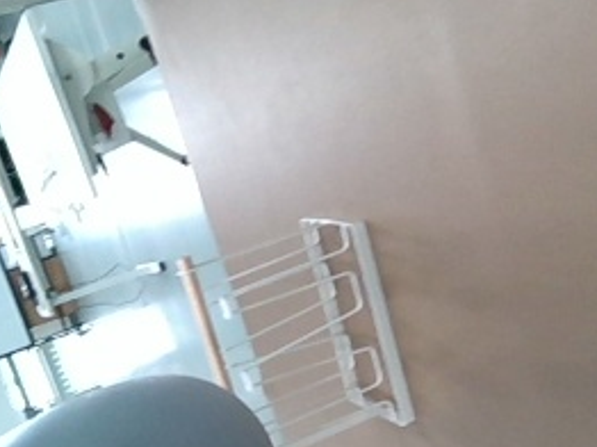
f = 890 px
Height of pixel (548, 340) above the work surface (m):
0.000
